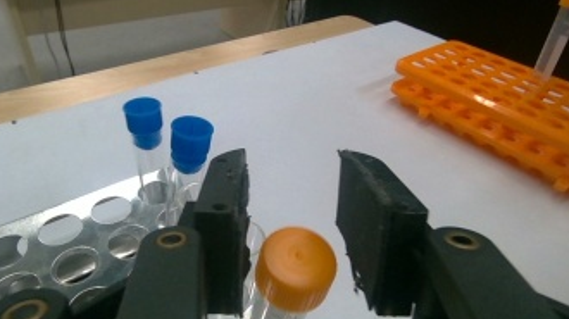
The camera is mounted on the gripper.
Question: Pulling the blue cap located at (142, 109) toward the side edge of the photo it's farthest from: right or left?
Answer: right

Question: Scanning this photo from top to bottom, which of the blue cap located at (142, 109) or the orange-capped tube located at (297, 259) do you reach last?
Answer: the orange-capped tube

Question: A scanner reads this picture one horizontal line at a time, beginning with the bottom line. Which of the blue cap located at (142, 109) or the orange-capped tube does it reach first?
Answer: the orange-capped tube

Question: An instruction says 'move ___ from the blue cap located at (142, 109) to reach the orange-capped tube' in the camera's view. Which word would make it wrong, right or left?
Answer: left

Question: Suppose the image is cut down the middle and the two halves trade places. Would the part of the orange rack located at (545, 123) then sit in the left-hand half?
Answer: yes

